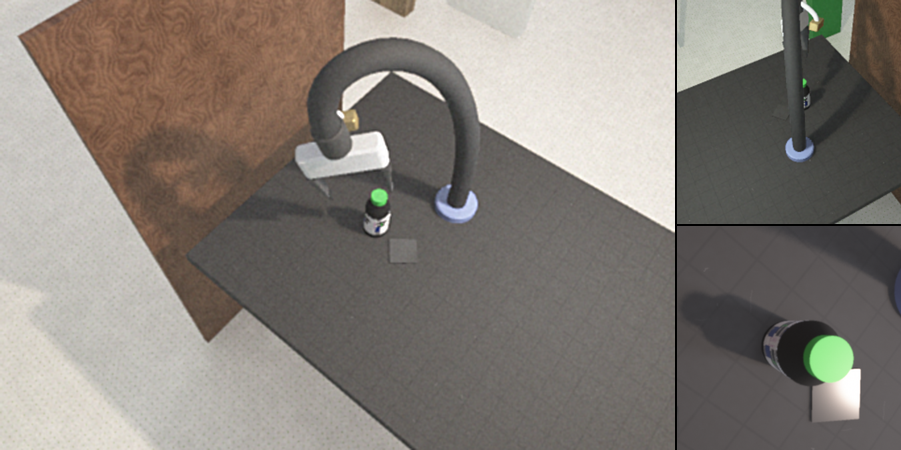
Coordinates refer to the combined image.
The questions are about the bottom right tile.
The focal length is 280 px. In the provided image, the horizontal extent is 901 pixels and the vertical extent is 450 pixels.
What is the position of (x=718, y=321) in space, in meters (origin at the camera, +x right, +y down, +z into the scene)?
(-0.069, -0.017, 0.279)

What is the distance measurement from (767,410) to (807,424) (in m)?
0.048

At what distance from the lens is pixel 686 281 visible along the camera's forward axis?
270mm

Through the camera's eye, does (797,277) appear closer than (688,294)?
No

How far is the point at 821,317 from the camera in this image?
30.7 centimetres

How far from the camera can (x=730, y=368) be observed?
28.5 cm

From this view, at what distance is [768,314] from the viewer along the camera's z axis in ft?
0.958

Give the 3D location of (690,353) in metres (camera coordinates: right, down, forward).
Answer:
(-0.095, 0.015, 0.274)

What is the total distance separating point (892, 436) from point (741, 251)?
0.890ft

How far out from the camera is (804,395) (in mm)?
307

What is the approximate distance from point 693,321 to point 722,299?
3.5 centimetres

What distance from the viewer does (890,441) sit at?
1.110ft

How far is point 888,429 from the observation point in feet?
1.104

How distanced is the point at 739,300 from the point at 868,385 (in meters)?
0.173

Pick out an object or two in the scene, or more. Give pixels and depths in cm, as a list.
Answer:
- bottle (807, 352): 18.4 cm
- tile (836, 399): 31.3 cm

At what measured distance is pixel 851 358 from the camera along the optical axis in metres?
0.185
